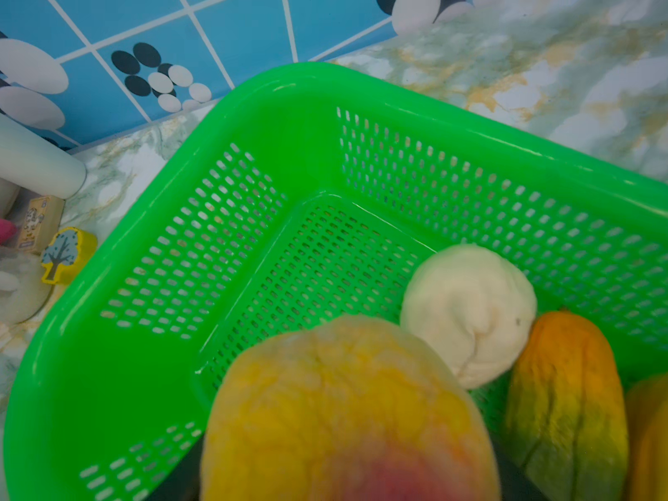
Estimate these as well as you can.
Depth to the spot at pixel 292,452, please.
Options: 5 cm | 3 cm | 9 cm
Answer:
5 cm
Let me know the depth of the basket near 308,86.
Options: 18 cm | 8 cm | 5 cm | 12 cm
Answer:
18 cm
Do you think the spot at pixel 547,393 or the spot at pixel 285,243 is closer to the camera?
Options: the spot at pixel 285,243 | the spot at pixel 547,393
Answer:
the spot at pixel 547,393
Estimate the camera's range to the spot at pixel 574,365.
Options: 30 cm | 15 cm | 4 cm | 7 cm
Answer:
15 cm
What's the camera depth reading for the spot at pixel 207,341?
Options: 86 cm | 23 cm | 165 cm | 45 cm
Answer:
23 cm
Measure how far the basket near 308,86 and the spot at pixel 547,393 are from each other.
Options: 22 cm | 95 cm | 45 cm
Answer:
22 cm
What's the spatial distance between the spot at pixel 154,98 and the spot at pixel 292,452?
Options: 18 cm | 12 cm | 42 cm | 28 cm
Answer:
42 cm
